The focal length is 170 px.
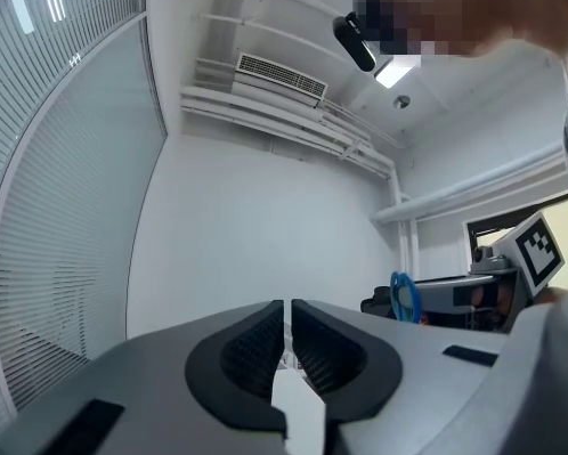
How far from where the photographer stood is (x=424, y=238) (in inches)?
72.75

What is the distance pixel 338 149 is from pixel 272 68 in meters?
1.153

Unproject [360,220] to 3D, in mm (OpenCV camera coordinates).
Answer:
(1051, -88, 2227)

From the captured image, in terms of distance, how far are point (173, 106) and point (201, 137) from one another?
19.58 inches

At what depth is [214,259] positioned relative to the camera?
1.470 metres

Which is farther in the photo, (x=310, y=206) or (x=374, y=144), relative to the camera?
(x=374, y=144)

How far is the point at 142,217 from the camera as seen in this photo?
3.760 feet

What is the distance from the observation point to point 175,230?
1.382 m

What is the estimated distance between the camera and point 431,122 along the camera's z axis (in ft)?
5.444

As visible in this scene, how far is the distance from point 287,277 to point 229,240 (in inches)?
26.47

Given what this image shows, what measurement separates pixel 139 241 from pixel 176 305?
60.4cm

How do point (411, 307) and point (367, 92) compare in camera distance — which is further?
point (367, 92)

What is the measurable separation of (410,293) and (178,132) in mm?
2050

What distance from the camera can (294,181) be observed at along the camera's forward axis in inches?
77.06

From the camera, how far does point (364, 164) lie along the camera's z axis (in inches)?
82.72

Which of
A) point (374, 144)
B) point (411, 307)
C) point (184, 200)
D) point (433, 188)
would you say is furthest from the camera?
point (374, 144)

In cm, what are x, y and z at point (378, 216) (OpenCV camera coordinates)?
(129.3, -14.9, 218.4)

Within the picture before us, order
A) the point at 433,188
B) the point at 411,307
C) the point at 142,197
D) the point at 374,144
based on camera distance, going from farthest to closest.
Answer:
1. the point at 374,144
2. the point at 433,188
3. the point at 142,197
4. the point at 411,307

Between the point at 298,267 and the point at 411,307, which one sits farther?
the point at 298,267

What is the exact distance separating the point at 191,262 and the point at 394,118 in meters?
2.964

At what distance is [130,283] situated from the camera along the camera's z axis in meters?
1.101

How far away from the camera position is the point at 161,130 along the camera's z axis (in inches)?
44.15

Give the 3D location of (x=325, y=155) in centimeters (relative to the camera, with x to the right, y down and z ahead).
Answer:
(58.2, -100.5, 224.8)
